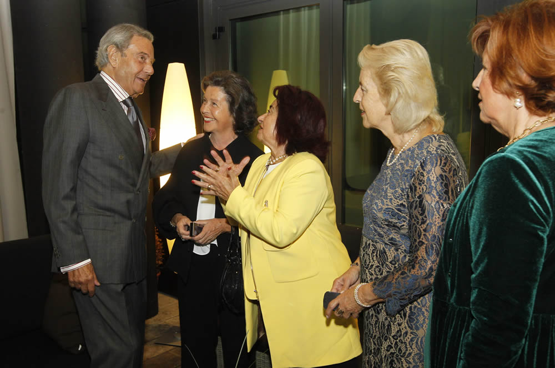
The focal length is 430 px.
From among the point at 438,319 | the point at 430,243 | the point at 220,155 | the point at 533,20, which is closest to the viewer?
the point at 533,20

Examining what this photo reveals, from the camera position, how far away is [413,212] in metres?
1.31

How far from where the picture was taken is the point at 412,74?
139cm

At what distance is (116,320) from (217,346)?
0.80 metres

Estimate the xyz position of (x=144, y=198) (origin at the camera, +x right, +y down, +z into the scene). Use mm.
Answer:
(-672, 76, 2172)

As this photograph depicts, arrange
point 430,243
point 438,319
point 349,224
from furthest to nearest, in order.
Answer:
point 349,224
point 430,243
point 438,319

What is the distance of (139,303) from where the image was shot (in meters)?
2.18

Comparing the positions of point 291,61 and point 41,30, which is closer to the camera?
point 41,30

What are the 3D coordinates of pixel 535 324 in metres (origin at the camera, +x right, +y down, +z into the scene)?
(0.53, 0.29, 0.88)

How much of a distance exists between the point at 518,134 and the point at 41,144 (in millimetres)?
3257

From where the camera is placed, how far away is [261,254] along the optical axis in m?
1.75

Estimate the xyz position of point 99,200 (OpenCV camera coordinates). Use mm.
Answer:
(-806, 73, 1941)

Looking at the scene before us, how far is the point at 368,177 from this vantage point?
3535 mm

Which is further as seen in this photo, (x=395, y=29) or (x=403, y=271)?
(x=395, y=29)

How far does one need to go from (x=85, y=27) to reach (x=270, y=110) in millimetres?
3556

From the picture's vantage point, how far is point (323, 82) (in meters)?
3.55

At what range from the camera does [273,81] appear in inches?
152

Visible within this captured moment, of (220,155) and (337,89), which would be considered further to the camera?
(337,89)

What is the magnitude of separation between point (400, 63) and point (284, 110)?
1.82 feet

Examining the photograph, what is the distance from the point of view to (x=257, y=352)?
2.53m

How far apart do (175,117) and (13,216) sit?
1.53 metres

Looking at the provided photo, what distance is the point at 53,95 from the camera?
315 centimetres

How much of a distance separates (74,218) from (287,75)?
248 cm
